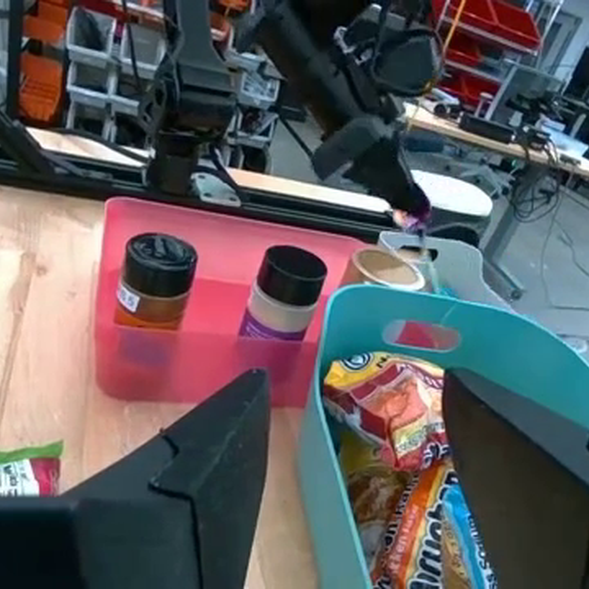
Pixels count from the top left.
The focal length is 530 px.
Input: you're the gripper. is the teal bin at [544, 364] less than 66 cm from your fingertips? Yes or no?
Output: Yes
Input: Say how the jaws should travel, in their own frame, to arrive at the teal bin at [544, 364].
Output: Right 15.6 cm, down 11.7 cm, forward 23.2 cm
